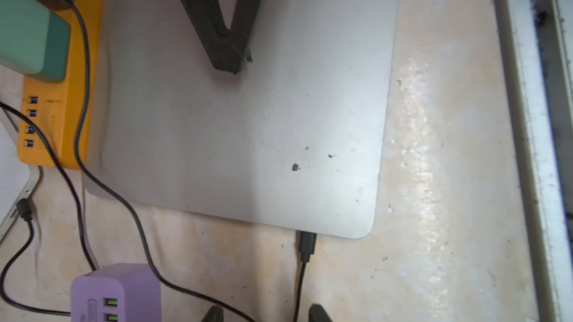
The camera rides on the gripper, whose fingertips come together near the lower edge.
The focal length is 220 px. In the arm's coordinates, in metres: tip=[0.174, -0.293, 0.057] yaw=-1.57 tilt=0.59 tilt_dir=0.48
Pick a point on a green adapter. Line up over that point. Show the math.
Green adapter: at (10, 31)
Going straight down, the gripper lands at: (285, 279)
Gap right in the picture ≈ -0.150 m
Gap up in the picture ≈ 0.141 m
Picture right, in the arm's axes = (cos(yaw), sin(yaw)) = (cos(-1.57), sin(-1.57)) = (0.001, -1.000)
Picture up, in the arm's axes = (-sin(yaw), cos(yaw)) = (1.000, 0.001)
Move = gap right × picture right + gap up × picture up = -0.150 × (0.001, -1.000) + 0.141 × (1.000, 0.001) = (0.141, 0.150) m
Target = tip + move = (0.174, -0.293) + (0.141, 0.150) = (0.315, -0.143) m
Length of the move = √(0.141² + 0.150²) = 0.206 m
Already lined up (within 0.02 m)? 0.206 ≥ 0.02, so no
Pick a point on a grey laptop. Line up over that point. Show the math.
Grey laptop: at (246, 134)
Going straight down, the gripper lands at: (285, 279)
Gap right in the picture ≈ -0.021 m
Gap up in the picture ≈ 0.086 m
Picture right, in the arm's axes = (cos(yaw), sin(yaw)) = (cos(-1.57), sin(-1.57)) = (0.001, -1.000)
Picture up, in the arm's axes = (-sin(yaw), cos(yaw)) = (1.000, 0.001)
Move = gap right × picture right + gap up × picture up = -0.021 × (0.001, -1.000) + 0.086 × (1.000, 0.001) = (0.086, 0.021) m
Target = tip + move = (0.174, -0.293) + (0.086, 0.021) = (0.260, -0.272) m
Length of the move = √(0.086² + 0.021²) = 0.089 m
Already lined up (within 0.02 m)? 0.089 ≥ 0.02, so no
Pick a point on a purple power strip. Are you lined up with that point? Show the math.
Purple power strip: at (115, 321)
Going straight down, the gripper lands at: (285, 279)
Gap right in the picture ≈ -0.106 m
Gap up in the picture ≈ -0.026 m
Picture right, in the arm's axes = (cos(yaw), sin(yaw)) = (cos(-1.57), sin(-1.57)) = (0.001, -1.000)
Picture up, in the arm's axes = (-sin(yaw), cos(yaw)) = (1.000, 0.001)
Move = gap right × picture right + gap up × picture up = -0.106 × (0.001, -1.000) + (-0.026) × (1.000, 0.001) = (-0.026, 0.106) m
Target = tip + move = (0.174, -0.293) + (-0.026, 0.106) = (0.148, -0.187) m
Length of the move = √((-0.026)² + 0.106²) = 0.109 m
Lined up (within 0.02 m)? 0.109 ≥ 0.02, so no
